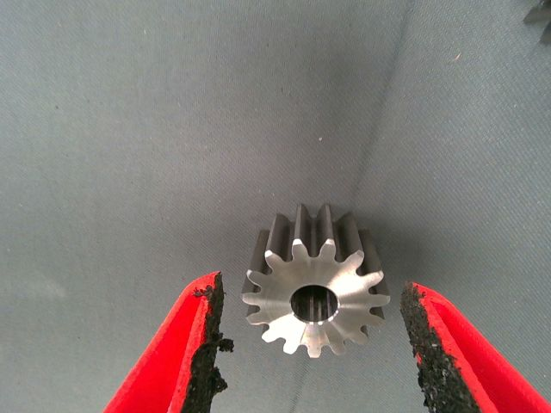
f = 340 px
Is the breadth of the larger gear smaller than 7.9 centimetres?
yep
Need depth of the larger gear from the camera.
11.1 centimetres
